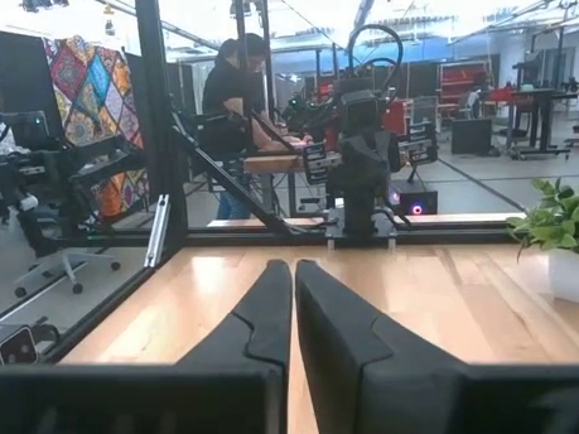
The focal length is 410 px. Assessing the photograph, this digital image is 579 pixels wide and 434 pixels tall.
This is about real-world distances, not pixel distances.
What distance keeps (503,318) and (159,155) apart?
61.5 centimetres

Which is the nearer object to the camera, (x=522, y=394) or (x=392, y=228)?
(x=522, y=394)

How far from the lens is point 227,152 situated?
2247mm

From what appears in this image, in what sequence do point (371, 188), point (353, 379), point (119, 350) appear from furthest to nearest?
point (371, 188), point (119, 350), point (353, 379)

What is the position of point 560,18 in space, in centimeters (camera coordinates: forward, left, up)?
(497.5, -315.1, 232.0)

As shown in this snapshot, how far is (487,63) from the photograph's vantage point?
5.11 metres

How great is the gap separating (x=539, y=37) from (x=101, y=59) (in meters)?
4.94

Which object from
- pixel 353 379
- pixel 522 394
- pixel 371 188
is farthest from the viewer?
pixel 371 188

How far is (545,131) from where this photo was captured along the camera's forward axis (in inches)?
211.45

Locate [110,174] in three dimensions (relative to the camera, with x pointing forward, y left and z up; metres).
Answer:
(0.933, 0.424, 0.100)

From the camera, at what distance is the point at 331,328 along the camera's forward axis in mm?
77

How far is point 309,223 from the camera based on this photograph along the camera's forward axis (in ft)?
2.95

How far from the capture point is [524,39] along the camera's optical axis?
504.9 centimetres

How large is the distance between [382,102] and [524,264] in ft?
1.06

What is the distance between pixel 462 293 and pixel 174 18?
4824 millimetres

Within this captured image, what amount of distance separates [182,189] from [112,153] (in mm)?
326

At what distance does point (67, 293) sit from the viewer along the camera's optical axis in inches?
98.90

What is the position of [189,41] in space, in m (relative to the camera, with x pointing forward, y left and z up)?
(4.572, 1.146, 2.015)

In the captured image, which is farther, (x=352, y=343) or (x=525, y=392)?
(x=352, y=343)

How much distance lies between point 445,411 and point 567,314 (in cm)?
55.3

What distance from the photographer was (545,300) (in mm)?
531

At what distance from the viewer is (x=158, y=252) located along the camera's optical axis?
732 mm

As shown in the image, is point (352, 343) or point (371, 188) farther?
point (371, 188)
